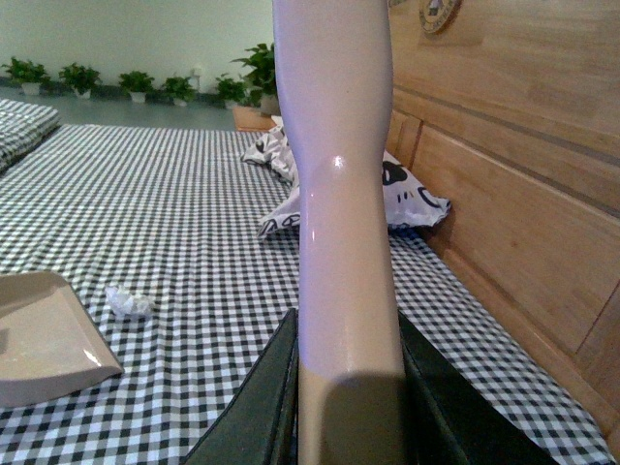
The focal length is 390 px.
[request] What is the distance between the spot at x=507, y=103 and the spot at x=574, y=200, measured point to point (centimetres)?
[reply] It's about 22.1 cm.
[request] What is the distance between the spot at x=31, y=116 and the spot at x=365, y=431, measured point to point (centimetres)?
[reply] It's about 148.6 cm.
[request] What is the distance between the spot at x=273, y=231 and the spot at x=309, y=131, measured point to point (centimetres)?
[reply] It's about 68.2 cm.
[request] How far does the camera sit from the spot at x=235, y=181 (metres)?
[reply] About 1.081 m from the camera.
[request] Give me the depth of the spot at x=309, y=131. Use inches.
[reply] Approximately 4.2 in.
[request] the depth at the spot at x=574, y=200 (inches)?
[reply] It's 21.6 in away.
